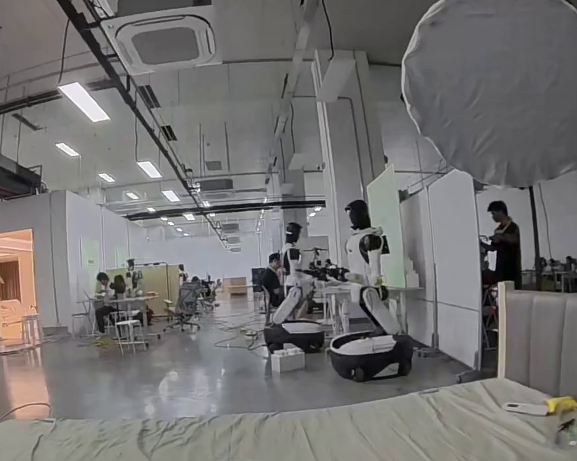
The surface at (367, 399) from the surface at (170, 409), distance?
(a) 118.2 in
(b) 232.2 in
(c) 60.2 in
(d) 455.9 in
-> c
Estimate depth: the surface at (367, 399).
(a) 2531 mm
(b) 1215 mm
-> a
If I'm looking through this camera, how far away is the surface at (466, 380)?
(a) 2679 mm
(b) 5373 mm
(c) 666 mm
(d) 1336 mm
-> a
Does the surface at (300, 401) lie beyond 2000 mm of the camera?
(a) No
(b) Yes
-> b
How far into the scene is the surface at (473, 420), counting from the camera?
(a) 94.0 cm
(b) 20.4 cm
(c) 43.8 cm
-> a
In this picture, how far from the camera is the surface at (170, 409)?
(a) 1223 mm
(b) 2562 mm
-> b
